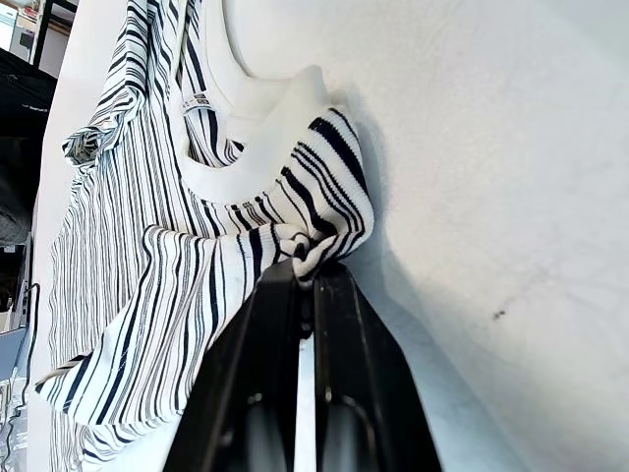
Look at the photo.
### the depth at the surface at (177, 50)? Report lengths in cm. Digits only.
19.7

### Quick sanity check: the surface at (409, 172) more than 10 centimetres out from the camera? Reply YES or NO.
NO.

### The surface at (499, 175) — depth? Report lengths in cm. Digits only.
7.3

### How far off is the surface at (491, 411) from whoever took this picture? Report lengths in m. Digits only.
0.069

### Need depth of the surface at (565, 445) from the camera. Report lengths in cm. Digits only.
6.1

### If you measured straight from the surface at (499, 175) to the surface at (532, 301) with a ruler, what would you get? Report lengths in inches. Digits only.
1.2

